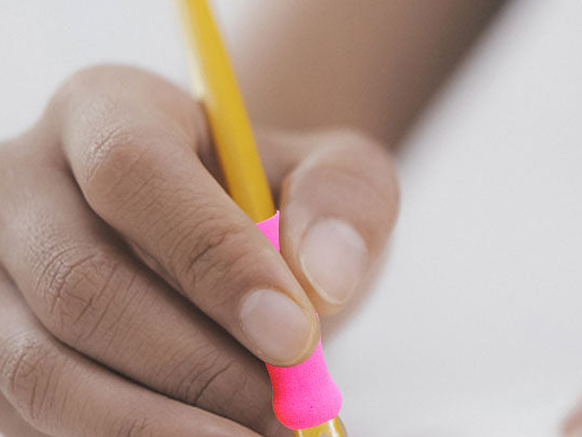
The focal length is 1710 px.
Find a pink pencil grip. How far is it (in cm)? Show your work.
Position in the image: (300, 379)
Edge pixels: (270, 217), (311, 426)
Apparent span = √((311 - 270)² + (426 - 217)²) = 213 px
Actual span ≈ 3.9 cm
Depth = focal length × actual span / apparent span = 1710 × 3.9 / 213 = 31.3 cm
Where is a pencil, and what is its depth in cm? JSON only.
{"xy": [252, 193], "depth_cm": 33.8}
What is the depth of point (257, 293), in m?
0.31
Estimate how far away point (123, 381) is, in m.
0.32
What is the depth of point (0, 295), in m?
0.34
